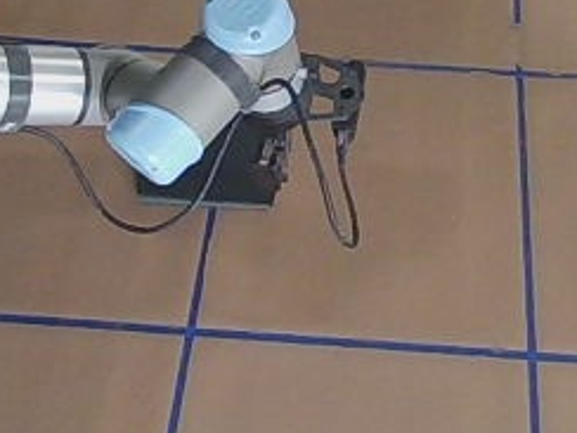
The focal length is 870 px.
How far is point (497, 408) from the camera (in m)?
0.97
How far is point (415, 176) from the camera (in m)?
1.14
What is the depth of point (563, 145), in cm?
116.8
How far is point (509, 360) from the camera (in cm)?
100.3
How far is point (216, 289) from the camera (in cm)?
105.6
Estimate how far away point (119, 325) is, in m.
1.03
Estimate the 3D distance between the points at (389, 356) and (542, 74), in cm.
46.0
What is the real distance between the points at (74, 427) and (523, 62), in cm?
74.6
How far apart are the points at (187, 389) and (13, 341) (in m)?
0.22
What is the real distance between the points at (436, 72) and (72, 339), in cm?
58.7
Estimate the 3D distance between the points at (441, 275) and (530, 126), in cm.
25.2
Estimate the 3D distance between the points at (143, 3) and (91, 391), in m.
0.57
